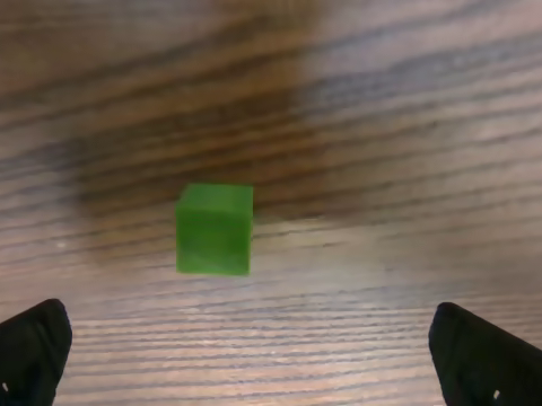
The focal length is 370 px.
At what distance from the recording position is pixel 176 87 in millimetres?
132

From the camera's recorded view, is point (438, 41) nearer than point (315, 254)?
Yes

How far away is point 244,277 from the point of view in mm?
161

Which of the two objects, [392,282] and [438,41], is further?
[392,282]

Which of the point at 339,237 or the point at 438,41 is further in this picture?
the point at 339,237

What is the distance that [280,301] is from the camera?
0.166 meters

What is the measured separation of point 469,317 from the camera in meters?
0.088

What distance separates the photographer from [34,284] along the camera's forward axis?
0.160 meters

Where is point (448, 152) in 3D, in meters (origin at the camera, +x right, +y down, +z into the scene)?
(0.067, -0.019, 0.144)

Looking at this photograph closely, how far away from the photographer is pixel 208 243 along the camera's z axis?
0.414 feet

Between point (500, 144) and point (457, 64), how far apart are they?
3.5 centimetres

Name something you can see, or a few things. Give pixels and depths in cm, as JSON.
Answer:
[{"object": "green cube", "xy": [216, 229], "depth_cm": 12.5}]

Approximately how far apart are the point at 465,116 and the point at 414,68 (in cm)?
2.7

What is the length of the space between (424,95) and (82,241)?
147 millimetres

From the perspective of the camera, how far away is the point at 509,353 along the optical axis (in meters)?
0.072

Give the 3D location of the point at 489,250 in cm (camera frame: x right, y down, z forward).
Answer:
(9.2, 2.0, 15.9)

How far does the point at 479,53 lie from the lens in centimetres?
13.1

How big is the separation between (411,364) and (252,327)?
0.262 ft
